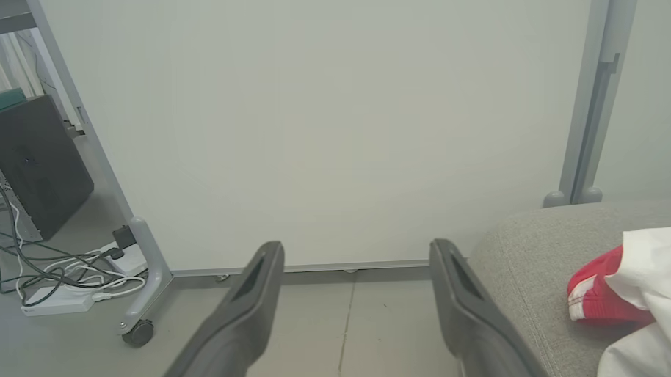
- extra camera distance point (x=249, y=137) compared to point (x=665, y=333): 22.1 in
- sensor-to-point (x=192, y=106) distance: 29.4 in
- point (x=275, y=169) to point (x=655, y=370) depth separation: 22.8 in
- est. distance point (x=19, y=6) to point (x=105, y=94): 11.3 in
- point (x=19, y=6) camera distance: 31.3 in
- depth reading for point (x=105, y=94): 29.8 in
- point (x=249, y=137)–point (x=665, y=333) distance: 27.8 in
